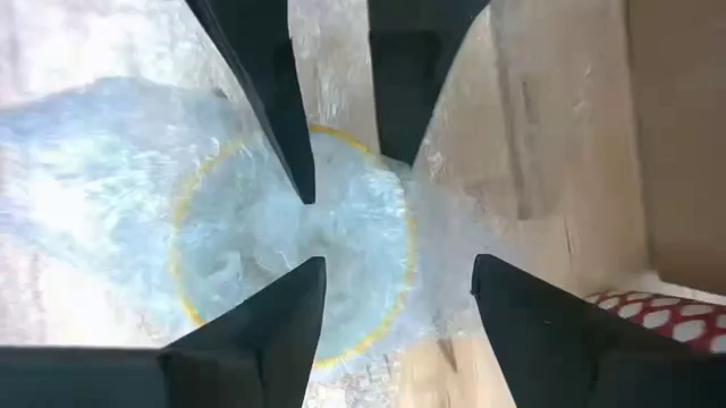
depth of the spot at <478, 277>: 4 inches
measured depth of the spot at <134, 91>: 9 inches
the spot at <593, 193> observed depth: 10 inches
the spot at <500, 47> camera distance: 10 inches
Euclidean distance the spot at <435, 371> to the spot at <134, 91>: 11 inches
the spot at <159, 90> to the spot at <593, 193> straight line: 12 inches
